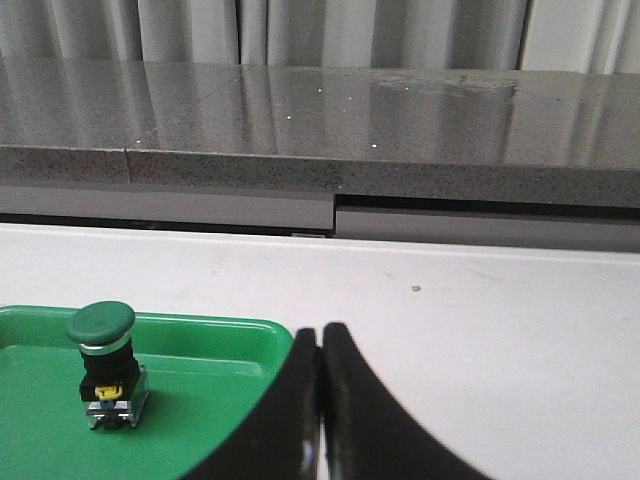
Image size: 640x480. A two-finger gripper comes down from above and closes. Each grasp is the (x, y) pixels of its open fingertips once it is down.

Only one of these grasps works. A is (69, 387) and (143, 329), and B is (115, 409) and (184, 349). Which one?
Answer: A

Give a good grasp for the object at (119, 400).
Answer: [[55, 374], [159, 343]]

